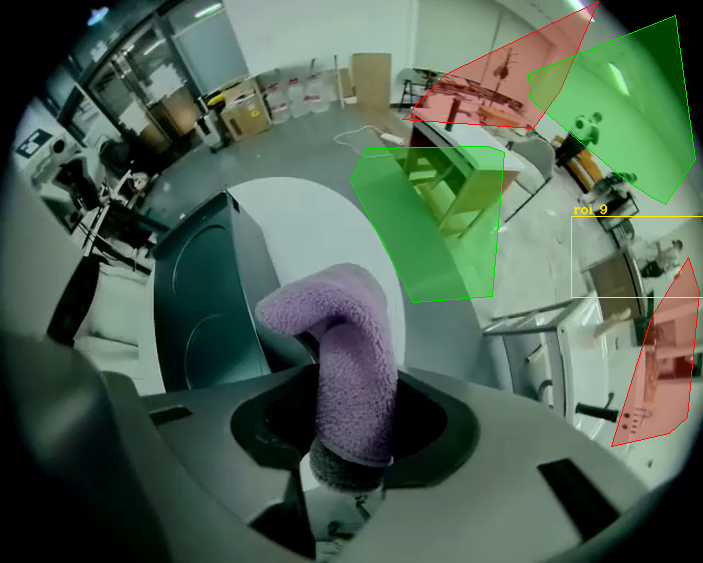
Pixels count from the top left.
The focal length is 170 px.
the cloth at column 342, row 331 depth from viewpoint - 3.1 inches
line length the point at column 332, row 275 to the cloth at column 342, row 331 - 1.4 inches
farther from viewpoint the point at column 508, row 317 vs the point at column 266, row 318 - the point at column 508, row 317
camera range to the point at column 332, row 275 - 3.9 inches
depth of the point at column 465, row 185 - 25.2 inches
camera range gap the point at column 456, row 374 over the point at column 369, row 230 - 20.6 inches
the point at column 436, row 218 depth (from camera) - 45.8 inches
